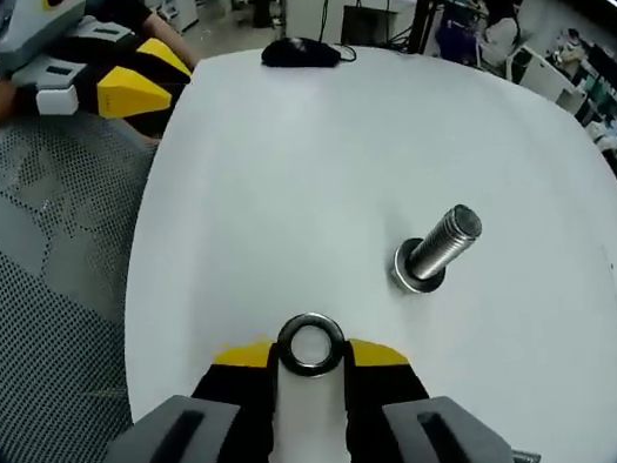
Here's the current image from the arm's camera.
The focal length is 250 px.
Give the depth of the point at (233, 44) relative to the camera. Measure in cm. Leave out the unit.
232.9

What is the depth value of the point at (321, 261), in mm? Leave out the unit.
158

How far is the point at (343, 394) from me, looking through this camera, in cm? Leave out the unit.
11.8

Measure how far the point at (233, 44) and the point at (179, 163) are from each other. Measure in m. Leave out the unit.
3.209

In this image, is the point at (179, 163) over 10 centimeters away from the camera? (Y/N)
Y

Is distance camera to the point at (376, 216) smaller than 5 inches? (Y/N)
N

